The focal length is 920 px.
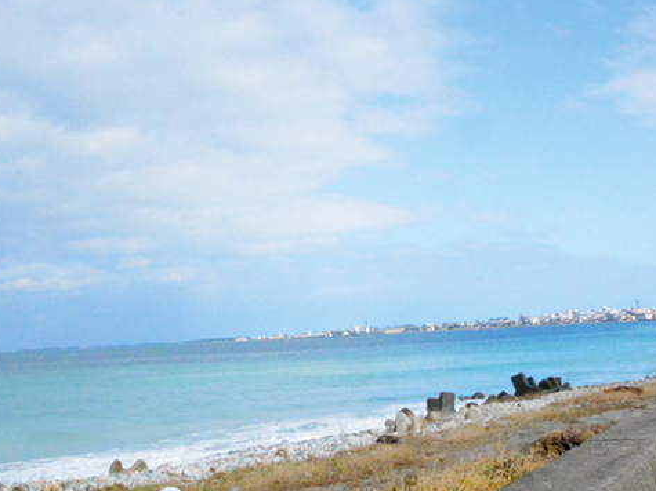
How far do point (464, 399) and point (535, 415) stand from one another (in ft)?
77.5

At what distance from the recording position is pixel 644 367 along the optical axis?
2438 inches

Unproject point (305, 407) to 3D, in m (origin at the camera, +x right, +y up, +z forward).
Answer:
(-1.04, -8.02, 45.13)

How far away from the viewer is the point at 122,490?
17822 mm

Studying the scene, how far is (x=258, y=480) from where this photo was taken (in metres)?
16.5

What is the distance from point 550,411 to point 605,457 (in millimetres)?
18037

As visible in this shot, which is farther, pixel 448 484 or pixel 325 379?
pixel 325 379

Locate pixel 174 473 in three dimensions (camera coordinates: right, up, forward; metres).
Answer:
(-3.51, -5.30, 21.37)

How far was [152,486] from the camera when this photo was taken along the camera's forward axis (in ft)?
59.5

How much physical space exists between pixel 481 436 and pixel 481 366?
59.3 meters

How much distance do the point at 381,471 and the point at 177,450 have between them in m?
17.3

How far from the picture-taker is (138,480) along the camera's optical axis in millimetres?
20548

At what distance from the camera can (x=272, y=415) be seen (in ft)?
138

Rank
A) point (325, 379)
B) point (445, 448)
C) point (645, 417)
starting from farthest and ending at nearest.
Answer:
1. point (325, 379)
2. point (445, 448)
3. point (645, 417)

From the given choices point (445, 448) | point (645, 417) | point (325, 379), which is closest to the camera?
point (645, 417)

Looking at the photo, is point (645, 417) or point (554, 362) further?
point (554, 362)

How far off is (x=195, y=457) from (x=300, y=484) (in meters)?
13.8

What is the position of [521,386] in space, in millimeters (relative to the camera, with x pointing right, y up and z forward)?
(9564, -7041, 44858)

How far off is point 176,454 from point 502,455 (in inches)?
879

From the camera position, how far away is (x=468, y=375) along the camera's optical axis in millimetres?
66615

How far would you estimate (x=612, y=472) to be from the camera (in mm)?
4923

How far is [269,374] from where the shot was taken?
253 feet

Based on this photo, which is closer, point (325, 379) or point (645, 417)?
point (645, 417)
